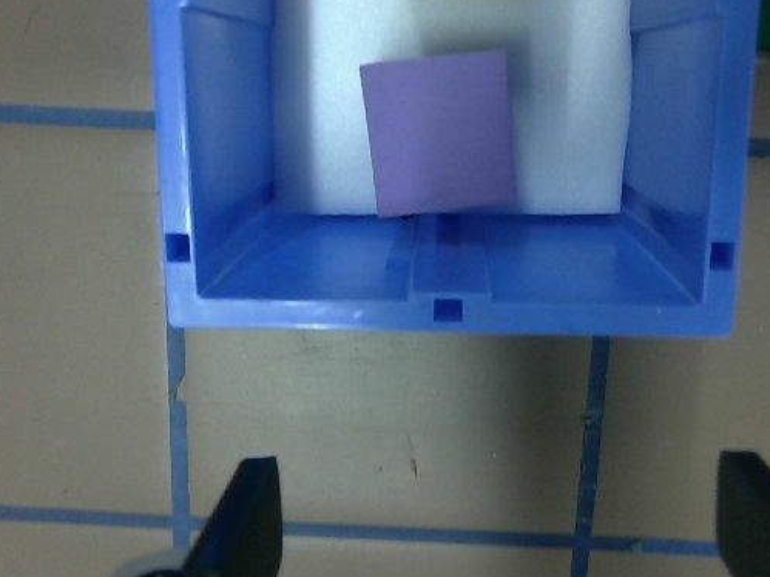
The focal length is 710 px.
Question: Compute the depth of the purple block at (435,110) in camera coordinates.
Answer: 28.8cm

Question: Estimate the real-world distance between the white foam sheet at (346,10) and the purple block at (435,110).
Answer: 8.2cm

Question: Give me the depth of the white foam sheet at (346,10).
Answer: 33.3cm

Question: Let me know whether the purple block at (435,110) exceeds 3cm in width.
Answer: yes

